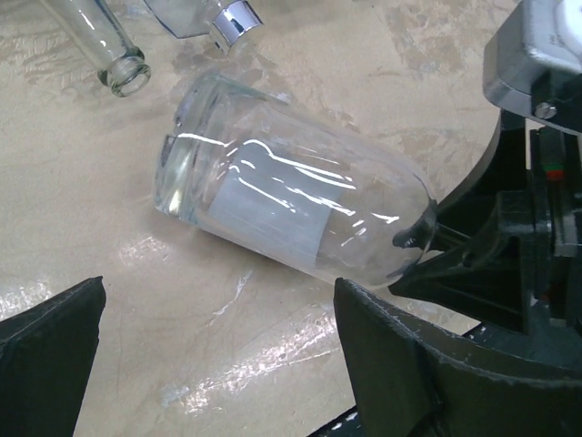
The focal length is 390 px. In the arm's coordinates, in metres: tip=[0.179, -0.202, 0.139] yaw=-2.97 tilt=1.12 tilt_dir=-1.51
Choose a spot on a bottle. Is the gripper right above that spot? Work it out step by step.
Bottle: at (283, 184)
Where the gripper would land: (182, 304)
Gap right in the image ≈ 0.048 m
Gap up in the image ≈ 0.065 m
Image right, in the arm's axes = (cos(yaw), sin(yaw)) = (cos(-2.97), sin(-2.97)) = (-0.985, -0.171)
Image up, in the arm's axes = (-sin(yaw), cos(yaw)) = (0.171, -0.985)
Move = gap right * image right + gap up * image up = 0.048 * (-0.985, -0.171) + 0.065 * (0.171, -0.985) = (-0.036, -0.072) m
Target = tip + move = (0.179, -0.202) + (-0.036, -0.072) = (0.143, -0.274) m
Distance to move = sqrt((-0.036)^2 + (-0.072)^2) = 0.080 m
Lined up (within 0.02 m)? 0.080 >= 0.02, so no
